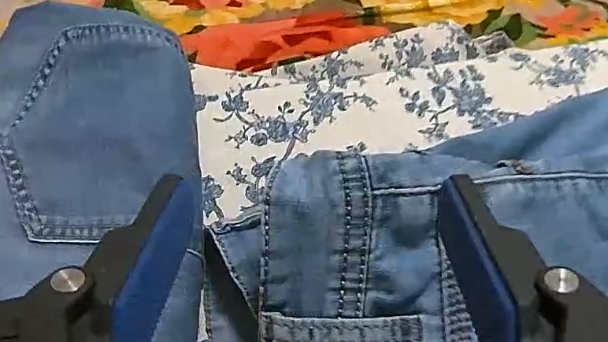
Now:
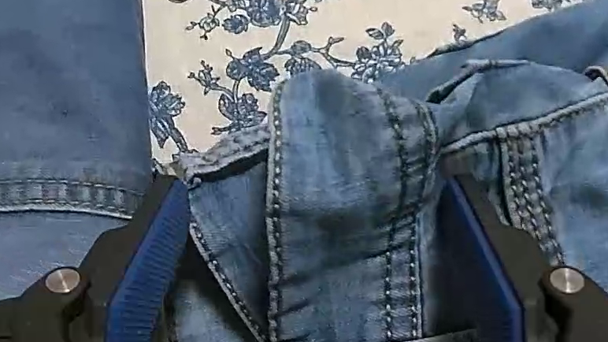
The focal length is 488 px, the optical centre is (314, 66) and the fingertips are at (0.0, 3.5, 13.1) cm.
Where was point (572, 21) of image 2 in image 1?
[488, 140]
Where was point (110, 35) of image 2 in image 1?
[176, 143]
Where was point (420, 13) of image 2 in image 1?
[386, 134]
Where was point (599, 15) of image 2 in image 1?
[512, 134]
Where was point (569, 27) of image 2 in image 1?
[485, 144]
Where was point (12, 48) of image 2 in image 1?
[114, 145]
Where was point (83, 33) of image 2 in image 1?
[158, 139]
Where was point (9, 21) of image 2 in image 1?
[108, 127]
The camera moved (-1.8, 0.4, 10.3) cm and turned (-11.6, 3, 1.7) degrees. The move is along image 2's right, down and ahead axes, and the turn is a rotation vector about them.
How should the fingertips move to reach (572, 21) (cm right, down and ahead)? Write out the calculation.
Match in image 1: (488, 140)
Lens distortion: too large to triangulate
Depth ≈ 19.0 cm
Right of the camera ≈ 11.2 cm
Down from the camera ≈ -2.0 cm
From the fingertips = (right, down, depth) - fingertips = (11.2, -2.0, 19.0) - (0.0, 3.5, 13.1) = (11.2, -5.5, 5.9) cm
If I closed now, would that point be between the fingertips? no
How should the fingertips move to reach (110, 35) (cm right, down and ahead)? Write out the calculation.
Match in image 1: (176, 143)
Lens distortion: too large to triangulate
Depth ≈ 16.3 cm
Right of the camera ≈ -7.3 cm
Down from the camera ≈ -1.1 cm
From the fingertips = (right, down, depth) - fingertips = (-7.3, -1.1, 16.3) - (0.0, 3.5, 13.1) = (-7.3, -4.6, 3.2) cm
If I closed now, would that point be between the fingertips? no
